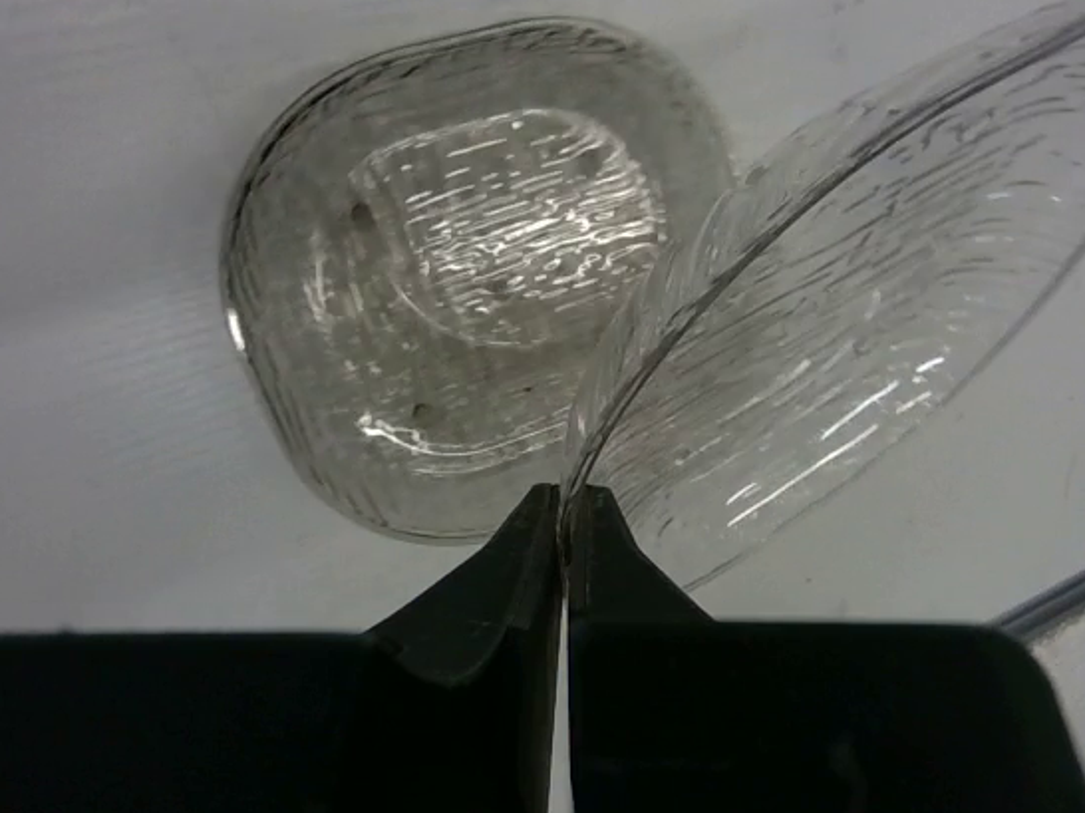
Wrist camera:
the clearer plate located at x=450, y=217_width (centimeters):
11.2
